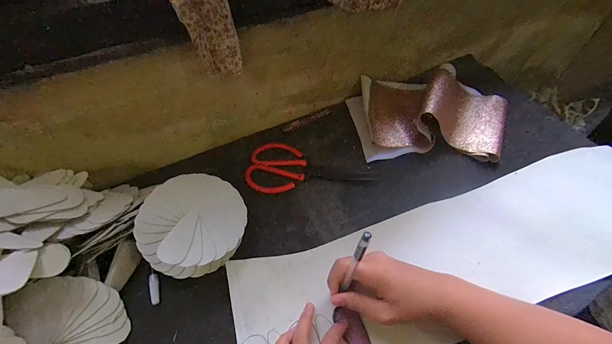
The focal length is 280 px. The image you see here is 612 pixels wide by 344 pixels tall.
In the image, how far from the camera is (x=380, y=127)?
0.495 m

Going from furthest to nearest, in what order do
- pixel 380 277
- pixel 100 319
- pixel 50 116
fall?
pixel 50 116 → pixel 100 319 → pixel 380 277

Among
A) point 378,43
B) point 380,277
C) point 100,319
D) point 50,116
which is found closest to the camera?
point 380,277

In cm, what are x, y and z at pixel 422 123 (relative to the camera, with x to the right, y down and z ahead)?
(19.7, -8.1, 46.8)

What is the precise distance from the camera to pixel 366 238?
255 millimetres

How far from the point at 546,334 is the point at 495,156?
259 mm

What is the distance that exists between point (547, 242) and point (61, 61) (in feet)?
2.183

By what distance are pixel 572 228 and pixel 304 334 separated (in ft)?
1.261

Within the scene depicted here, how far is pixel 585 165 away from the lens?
0.437 metres

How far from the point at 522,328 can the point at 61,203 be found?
52.8 cm

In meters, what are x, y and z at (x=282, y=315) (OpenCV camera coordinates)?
(-0.028, 0.172, 0.332)

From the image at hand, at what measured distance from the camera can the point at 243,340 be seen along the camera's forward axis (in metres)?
0.317

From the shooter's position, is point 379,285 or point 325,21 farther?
point 325,21

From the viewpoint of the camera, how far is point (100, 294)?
0.325 m

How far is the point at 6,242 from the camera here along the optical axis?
0.272 m

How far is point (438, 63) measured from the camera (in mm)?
529

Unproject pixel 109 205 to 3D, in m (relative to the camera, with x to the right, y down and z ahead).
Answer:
(-0.255, 0.043, 0.360)

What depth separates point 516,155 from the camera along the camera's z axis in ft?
2.172

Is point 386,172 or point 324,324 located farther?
point 386,172

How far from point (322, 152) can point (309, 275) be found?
206 mm

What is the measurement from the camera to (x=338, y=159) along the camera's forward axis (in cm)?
46.5

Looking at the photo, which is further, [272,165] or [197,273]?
[272,165]

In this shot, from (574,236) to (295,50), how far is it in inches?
18.55
